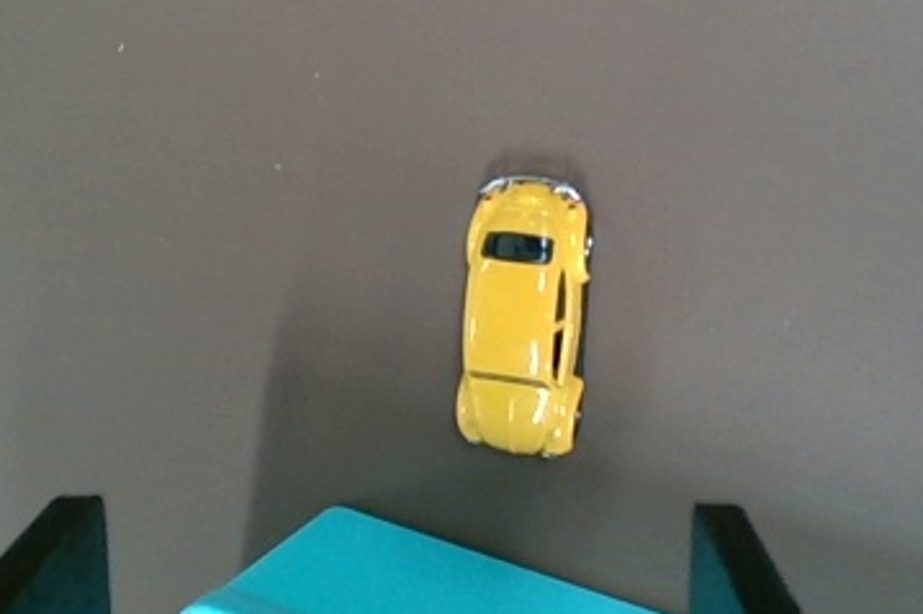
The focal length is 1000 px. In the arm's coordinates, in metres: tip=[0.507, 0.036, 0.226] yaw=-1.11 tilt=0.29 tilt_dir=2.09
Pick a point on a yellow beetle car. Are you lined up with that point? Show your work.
Yellow beetle car: at (528, 235)
Going straight down, the gripper lands at: (613, 241)
Error right in the picture ≈ -0.027 m
Error up in the picture ≈ 0.006 m
Picture right, in the arm's axes = (cos(yaw), sin(yaw)) = (cos(-1.11), sin(-1.11)) = (0.445, -0.896)
Picture up, in the arm's axes = (-sin(yaw), cos(yaw)) = (0.896, 0.445)
Move = error right × picture right + error up × picture up = -0.027 × (0.445, -0.896) + 0.006 × (0.896, 0.445) = (-0.007, 0.027) m
Target = tip + move = (0.507, 0.036) + (-0.007, 0.027) = (0.500, 0.063) m
Distance to move = √((-0.007)² + 0.027²) = 0.028 m
Lined up (within 0.02 m)? 0.028 ≥ 0.02, so no
